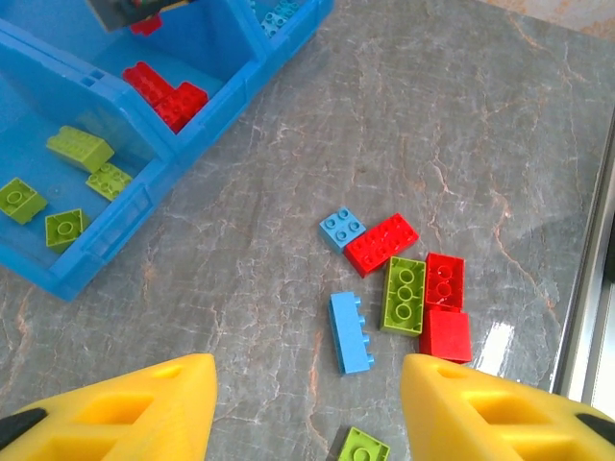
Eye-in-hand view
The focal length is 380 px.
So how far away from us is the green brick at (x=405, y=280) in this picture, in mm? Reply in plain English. The green brick at (x=405, y=280) is at a depth of 344 mm.
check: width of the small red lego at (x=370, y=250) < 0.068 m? yes
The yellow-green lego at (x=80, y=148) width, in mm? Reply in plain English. Edge to edge, the yellow-green lego at (x=80, y=148) spans 34 mm.
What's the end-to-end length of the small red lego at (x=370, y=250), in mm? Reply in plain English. At full length, the small red lego at (x=370, y=250) measures close to 67 mm.
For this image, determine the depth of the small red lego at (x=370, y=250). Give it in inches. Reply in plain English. Measured from the camera, the small red lego at (x=370, y=250) is 13.7 in away.
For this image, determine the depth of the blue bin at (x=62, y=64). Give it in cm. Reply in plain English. The blue bin at (x=62, y=64) appears at a camera distance of 31.3 cm.
